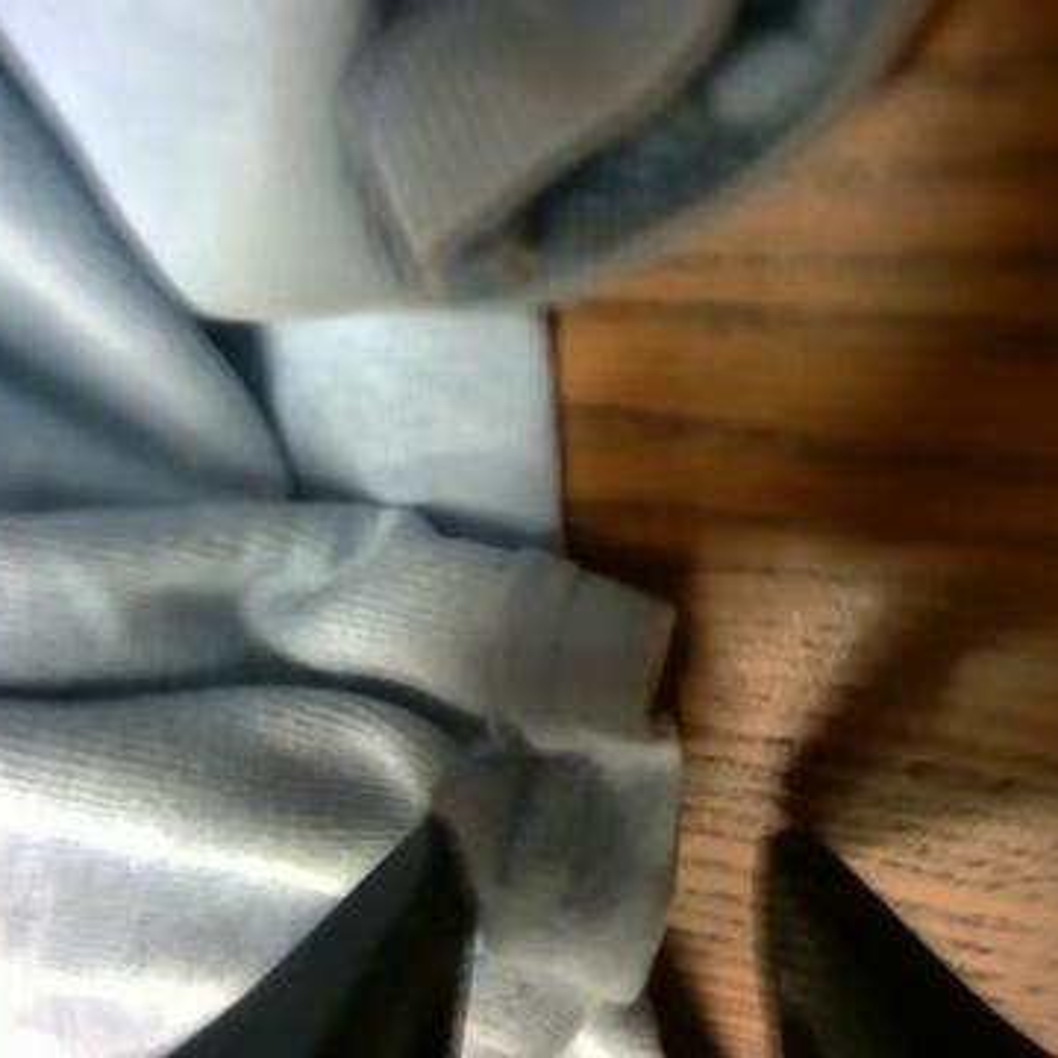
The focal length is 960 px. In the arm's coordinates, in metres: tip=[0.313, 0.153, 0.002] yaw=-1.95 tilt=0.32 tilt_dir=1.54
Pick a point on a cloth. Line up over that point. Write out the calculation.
Cloth: pixel (139, 618)
Spot straight below the gripper: (616, 857)
Gap right in the picture ≈ -0.045 m
Gap up in the picture ≈ 0.025 m
Picture right, in the arm's axes = (cos(yaw), sin(yaw)) = (cos(-1.95), sin(-1.95)) = (-0.370, -0.929)
Picture up, in the arm's axes = (-sin(yaw), cos(yaw)) = (0.929, -0.370)
Move = gap right × picture right + gap up × picture up = -0.045 × (-0.370, -0.929) + 0.025 × (0.929, -0.370) = (0.040, 0.033) m
Goal = tip + move = (0.313, 0.153) + (0.040, 0.033) = (0.353, 0.186) m
Length of the move = √(0.040² + 0.033²) = 0.052 m
Lined up before moving (within 0.02 m)? 0.052 ≥ 0.02, so no
